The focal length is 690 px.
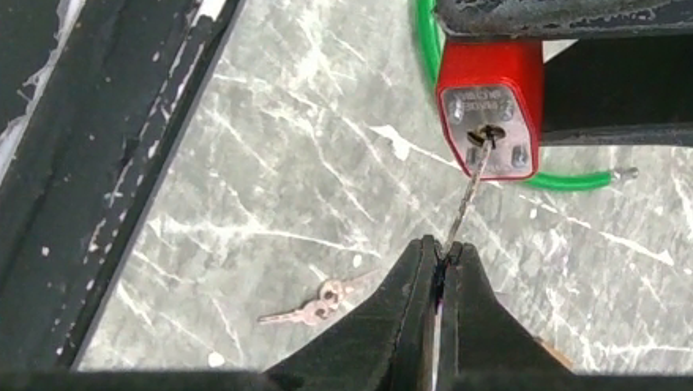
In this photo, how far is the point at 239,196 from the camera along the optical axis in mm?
425

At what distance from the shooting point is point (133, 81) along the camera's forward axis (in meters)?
0.39

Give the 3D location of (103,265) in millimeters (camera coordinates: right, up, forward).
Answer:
(-132, -38, 409)

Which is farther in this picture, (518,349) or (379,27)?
(379,27)

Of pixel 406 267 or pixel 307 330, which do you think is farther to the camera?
pixel 307 330

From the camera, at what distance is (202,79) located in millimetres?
398

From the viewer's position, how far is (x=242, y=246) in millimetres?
434

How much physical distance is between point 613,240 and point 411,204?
197 millimetres

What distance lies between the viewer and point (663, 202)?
557 mm

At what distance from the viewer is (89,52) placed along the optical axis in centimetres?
37.3

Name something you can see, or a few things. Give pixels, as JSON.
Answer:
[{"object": "silver key", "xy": [469, 196]}]

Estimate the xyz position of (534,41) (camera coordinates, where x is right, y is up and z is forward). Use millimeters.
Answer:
(39, 32, 139)

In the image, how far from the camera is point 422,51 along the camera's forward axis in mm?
435

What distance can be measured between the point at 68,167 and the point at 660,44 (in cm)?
32.3

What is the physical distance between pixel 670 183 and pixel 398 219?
0.849ft

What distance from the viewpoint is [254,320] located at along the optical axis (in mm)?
452

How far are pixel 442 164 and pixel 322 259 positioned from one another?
0.10 m

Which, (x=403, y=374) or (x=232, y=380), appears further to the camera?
(x=403, y=374)
